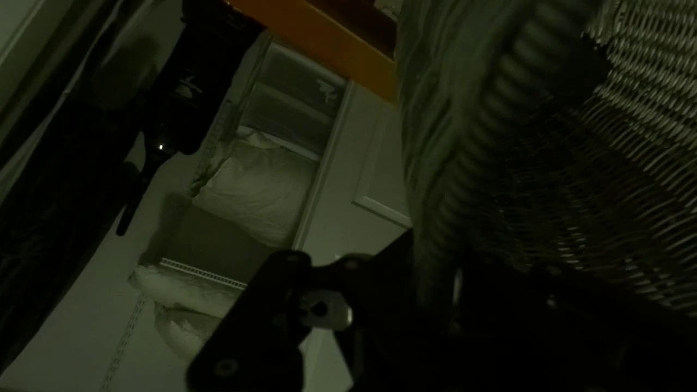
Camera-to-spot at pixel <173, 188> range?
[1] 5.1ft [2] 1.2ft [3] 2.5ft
1
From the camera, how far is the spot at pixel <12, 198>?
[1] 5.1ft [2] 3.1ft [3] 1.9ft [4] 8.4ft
2
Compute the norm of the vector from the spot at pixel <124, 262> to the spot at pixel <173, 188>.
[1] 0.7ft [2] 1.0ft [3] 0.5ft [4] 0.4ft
2
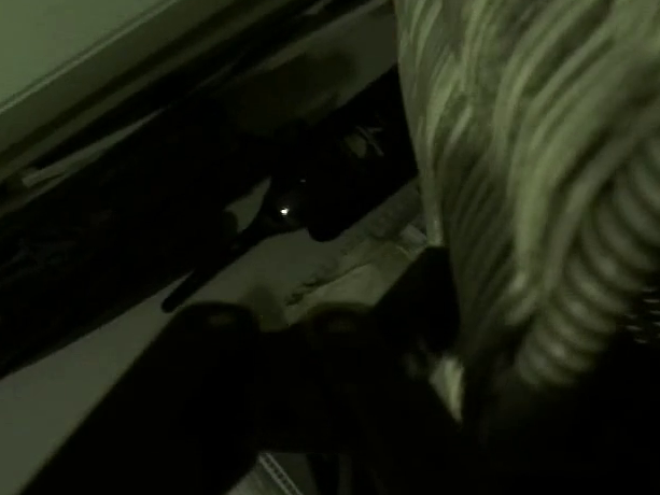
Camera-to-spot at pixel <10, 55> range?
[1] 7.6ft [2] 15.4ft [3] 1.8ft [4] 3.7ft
4
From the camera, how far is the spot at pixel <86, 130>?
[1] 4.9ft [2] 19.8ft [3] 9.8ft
1
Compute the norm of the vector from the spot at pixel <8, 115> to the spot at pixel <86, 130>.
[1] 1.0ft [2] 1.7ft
1
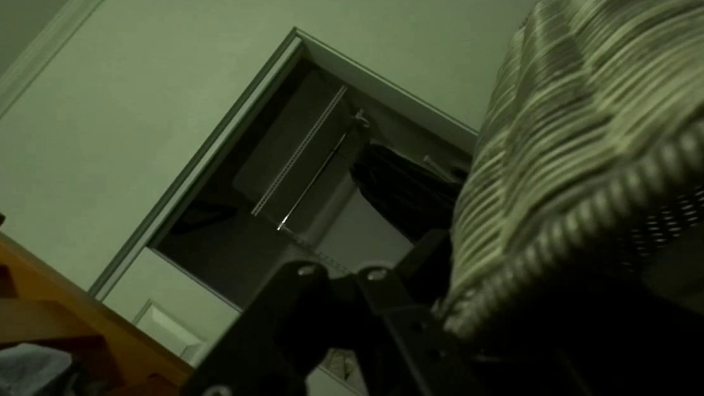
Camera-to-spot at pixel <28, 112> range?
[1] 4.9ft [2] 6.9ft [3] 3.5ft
1
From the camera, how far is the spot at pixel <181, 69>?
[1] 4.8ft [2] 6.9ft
1
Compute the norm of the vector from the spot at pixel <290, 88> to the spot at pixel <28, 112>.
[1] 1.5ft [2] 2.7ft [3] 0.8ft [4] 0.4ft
2
